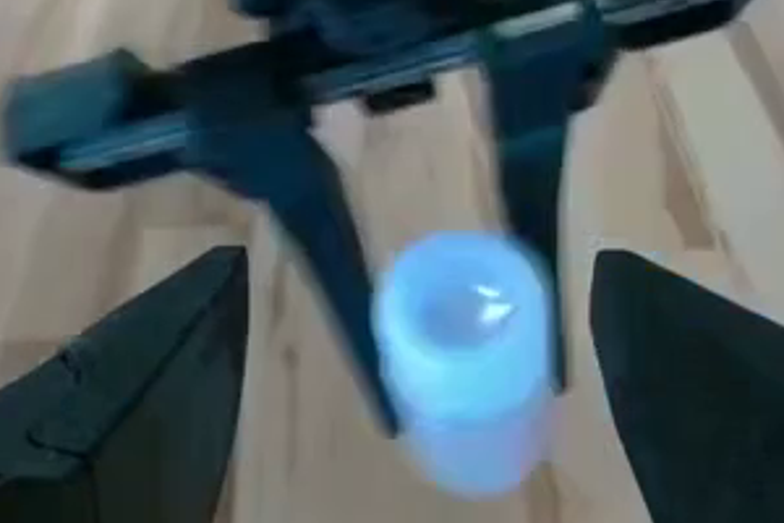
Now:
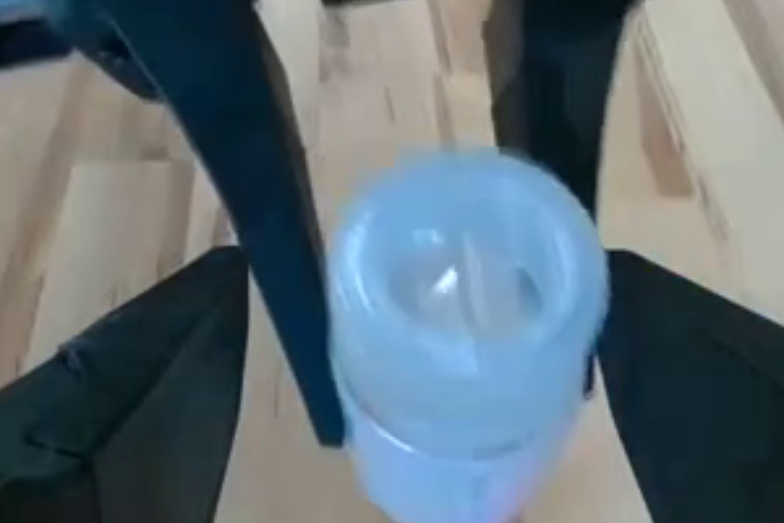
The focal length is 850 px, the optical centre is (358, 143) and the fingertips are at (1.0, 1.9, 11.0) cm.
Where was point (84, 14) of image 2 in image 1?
[207, 156]
